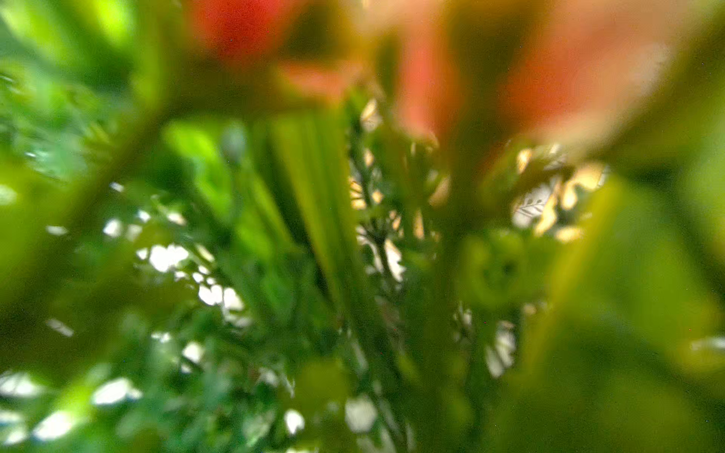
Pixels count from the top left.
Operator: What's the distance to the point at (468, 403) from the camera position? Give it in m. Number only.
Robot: 0.088
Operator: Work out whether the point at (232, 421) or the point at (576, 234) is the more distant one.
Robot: point at (576, 234)
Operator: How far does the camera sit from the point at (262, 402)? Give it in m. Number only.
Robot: 0.087
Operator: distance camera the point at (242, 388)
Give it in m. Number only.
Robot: 0.075
